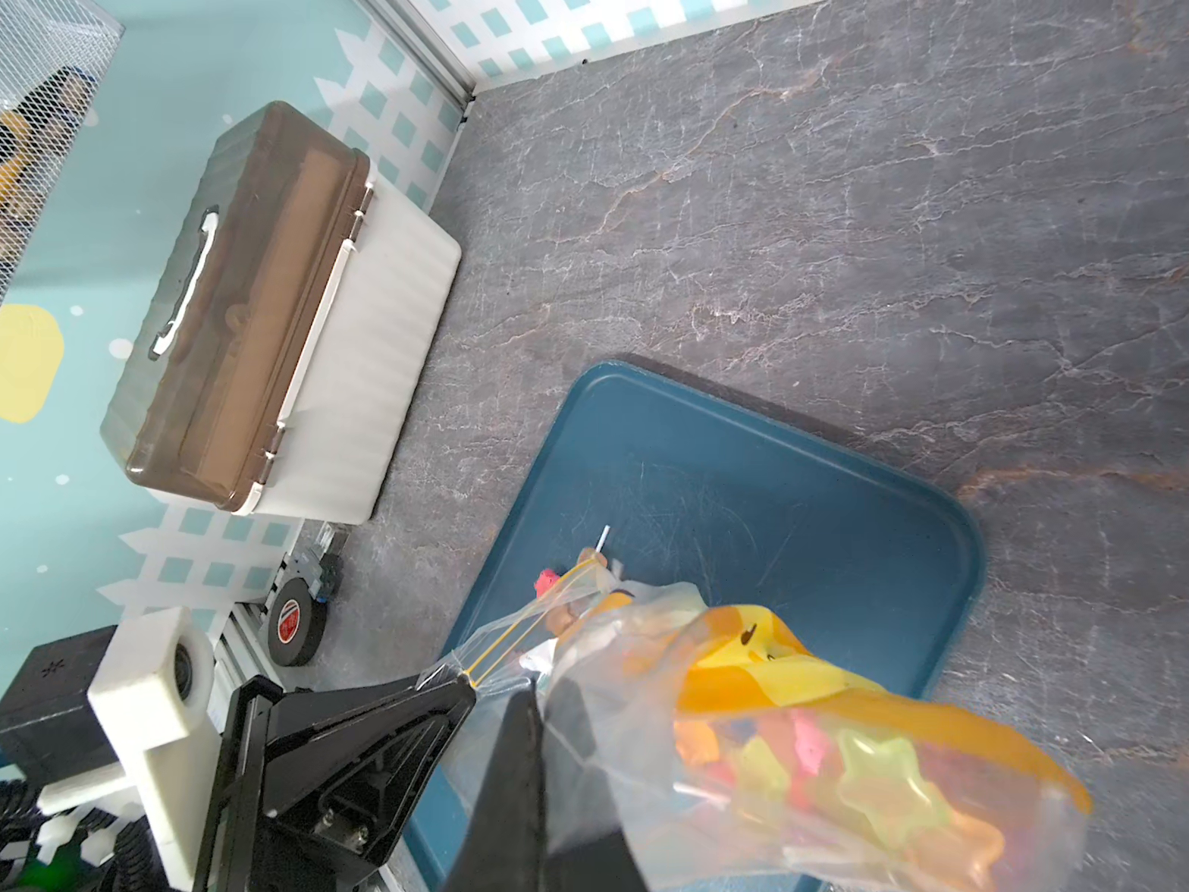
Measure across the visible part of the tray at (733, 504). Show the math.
Physical size ≈ 27.9 cm
Edges: (516, 499), (942, 663)
Size in the image = √((942 - 516)² + (663 - 499)²) = 456 px
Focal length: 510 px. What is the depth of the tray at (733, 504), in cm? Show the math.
Depth = focal length × physical size / size in the image = 510 × 27.9 / 456 = 31.2 cm
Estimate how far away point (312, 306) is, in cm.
45.5
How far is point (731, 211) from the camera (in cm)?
38.3
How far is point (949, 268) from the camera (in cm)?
28.6
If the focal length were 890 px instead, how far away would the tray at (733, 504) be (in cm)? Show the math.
Depth = focal length × physical size / size in the image = 890 × 27.9 / 456 = 54.5 cm
